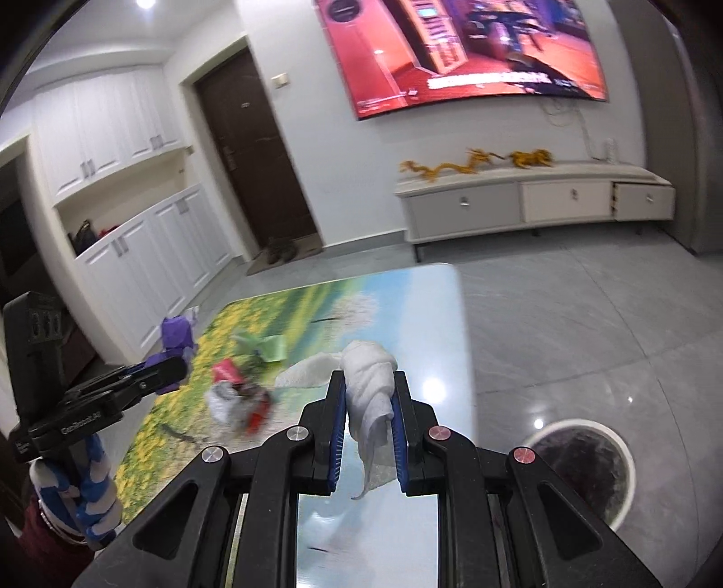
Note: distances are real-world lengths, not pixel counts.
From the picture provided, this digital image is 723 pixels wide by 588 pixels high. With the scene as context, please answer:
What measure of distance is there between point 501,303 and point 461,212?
0.52 metres

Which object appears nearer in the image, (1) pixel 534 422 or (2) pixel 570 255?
(1) pixel 534 422

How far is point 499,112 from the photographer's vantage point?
44.33 inches

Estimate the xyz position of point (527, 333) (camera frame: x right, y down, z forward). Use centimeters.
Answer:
(56.7, 8.9, 87.6)

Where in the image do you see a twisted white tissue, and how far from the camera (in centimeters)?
[368,379], 10.8 centimeters

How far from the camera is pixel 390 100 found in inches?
45.45

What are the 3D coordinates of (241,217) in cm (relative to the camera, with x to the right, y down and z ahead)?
(-122.9, -88.2, 242.9)

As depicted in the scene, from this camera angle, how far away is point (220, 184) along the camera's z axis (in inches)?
84.26

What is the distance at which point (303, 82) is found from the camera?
3.908ft

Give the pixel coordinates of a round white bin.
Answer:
[583,470]

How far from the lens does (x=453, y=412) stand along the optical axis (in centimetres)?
26.8

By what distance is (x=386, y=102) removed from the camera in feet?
3.82

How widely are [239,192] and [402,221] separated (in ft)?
5.61

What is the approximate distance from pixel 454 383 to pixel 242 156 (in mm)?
2647

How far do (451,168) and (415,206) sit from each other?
32.5cm

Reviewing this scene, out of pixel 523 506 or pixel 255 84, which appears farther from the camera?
pixel 255 84

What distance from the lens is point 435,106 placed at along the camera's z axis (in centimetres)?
118.9

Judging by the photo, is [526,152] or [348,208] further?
[348,208]

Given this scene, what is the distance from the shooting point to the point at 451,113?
1.20 meters
